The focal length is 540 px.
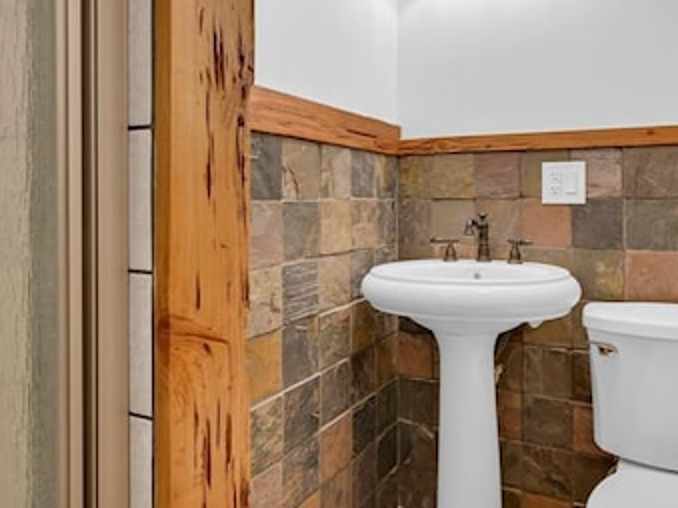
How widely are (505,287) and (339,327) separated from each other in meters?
0.53

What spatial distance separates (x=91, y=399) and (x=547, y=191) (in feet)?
4.28

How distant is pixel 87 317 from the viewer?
782mm

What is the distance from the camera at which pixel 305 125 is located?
1387 mm

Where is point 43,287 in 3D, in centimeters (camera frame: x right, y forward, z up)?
(-36, 75, -4)

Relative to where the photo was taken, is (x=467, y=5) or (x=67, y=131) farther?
(x=467, y=5)

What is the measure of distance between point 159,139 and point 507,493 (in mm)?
1547

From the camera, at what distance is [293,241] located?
54.5 inches

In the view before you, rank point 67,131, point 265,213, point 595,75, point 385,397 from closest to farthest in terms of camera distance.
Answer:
point 67,131, point 265,213, point 595,75, point 385,397

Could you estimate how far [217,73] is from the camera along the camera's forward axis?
0.80 metres

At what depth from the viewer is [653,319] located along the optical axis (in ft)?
4.22

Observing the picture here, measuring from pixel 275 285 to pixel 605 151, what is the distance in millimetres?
1026

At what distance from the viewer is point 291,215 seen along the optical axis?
137 centimetres

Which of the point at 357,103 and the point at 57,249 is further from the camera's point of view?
the point at 357,103

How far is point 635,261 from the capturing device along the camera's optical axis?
4.86ft

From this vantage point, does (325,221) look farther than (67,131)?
Yes

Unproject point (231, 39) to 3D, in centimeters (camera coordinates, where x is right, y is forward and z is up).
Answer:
(-16, 82, 33)

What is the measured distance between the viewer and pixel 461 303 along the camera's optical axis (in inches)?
48.7

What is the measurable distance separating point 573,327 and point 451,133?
73 cm

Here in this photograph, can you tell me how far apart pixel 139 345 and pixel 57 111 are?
0.33m

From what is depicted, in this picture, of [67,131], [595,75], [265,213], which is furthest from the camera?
[595,75]

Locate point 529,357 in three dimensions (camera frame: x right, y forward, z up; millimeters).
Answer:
(597, 1653, -316)

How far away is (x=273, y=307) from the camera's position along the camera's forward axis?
1.32 m
